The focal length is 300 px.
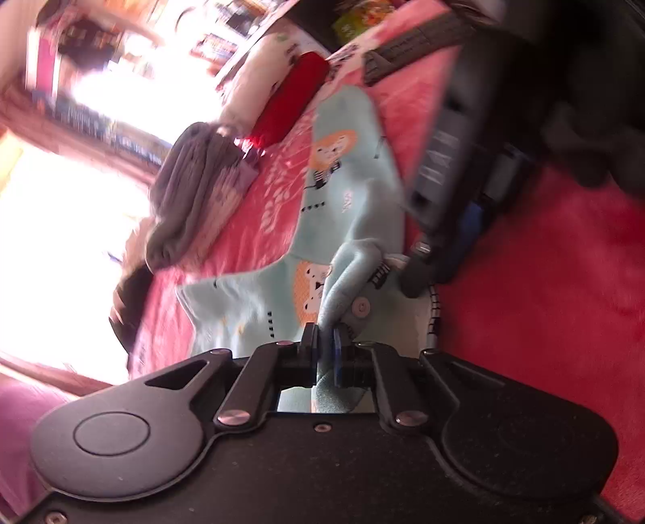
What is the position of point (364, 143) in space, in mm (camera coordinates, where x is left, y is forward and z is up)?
(-42, 291, 120)

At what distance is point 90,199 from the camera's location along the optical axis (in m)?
2.555

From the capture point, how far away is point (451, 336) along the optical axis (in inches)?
6.38

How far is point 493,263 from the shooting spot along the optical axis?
15.8cm

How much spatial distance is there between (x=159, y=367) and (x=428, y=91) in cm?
65.2

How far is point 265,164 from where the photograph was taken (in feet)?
1.567

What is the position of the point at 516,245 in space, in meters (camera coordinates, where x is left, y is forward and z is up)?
(-0.112, 0.149, 0.009)

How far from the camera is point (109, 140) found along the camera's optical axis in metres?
1.677

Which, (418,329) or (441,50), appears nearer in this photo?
(418,329)

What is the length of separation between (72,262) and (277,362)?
3.605 m

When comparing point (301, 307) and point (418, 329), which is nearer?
point (418, 329)

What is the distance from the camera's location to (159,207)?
442 mm

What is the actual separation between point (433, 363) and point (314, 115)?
361 millimetres

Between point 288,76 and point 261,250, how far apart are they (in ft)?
0.997

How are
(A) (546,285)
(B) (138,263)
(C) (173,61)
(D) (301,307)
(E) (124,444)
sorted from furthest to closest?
1. (C) (173,61)
2. (B) (138,263)
3. (D) (301,307)
4. (A) (546,285)
5. (E) (124,444)

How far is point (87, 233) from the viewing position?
256.7cm

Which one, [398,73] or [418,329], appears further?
[398,73]

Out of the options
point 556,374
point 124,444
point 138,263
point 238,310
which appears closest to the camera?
point 124,444

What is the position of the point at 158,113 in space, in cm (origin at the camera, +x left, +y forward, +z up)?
(106.7, 155.3, 94.3)

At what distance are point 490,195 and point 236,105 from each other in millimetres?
403

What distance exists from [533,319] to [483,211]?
0.223ft

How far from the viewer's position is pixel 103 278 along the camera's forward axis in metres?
2.700

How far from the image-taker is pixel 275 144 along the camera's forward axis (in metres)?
0.489
